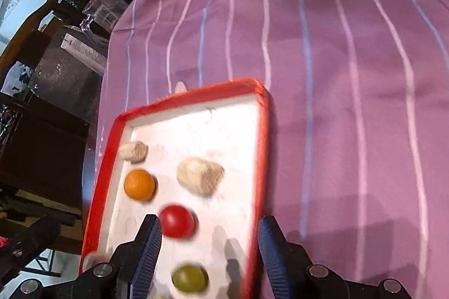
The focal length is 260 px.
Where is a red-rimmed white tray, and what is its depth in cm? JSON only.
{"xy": [220, 123], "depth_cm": 24.4}
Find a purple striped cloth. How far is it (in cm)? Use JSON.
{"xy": [391, 36], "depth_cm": 16.2}
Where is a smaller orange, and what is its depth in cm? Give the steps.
Position in the image: (139, 183)
Opposite edges: (124, 179), (155, 190)
Size in the image = sqrt((155 - 124)^2 + (190 - 179)^2) = 33 px
Actual size ≈ 3.3 cm
Depth = focal length * actual size / size in the image = 260 * 3.3 / 33 = 26.0 cm
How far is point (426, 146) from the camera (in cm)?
12.9
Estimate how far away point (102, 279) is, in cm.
7.0
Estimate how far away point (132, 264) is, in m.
0.081
